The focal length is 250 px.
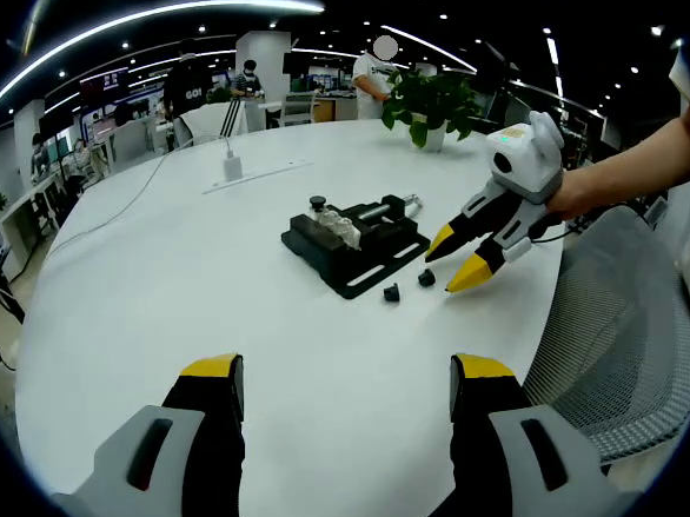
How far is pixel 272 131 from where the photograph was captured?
101.4 centimetres

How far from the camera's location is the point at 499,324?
22.0 centimetres

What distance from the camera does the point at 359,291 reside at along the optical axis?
250 millimetres

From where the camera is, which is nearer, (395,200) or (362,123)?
(395,200)

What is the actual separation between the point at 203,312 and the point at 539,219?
34.7cm

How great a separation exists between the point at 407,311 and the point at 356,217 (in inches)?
4.84

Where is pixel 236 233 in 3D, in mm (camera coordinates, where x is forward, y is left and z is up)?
(332, 155, 35)

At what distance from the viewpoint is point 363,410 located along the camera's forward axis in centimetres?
15.8

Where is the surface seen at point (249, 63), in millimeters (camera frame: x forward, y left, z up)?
(3242, 1731, 3534)

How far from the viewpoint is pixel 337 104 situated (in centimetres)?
461.9

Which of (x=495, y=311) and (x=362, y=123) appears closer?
(x=495, y=311)

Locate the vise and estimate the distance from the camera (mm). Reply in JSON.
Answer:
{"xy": [351, 239], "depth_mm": 258}

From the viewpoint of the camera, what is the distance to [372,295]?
251 mm

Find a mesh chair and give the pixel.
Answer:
(617, 331)

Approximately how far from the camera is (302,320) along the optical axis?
22.2cm

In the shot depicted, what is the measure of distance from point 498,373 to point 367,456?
111 millimetres

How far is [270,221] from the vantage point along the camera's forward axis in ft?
1.17

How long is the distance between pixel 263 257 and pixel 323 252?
3.59 inches

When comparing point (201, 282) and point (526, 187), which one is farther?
point (201, 282)
